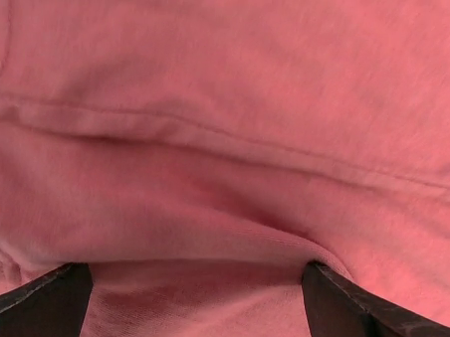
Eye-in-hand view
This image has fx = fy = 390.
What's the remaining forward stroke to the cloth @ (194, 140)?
About 0.020 m.

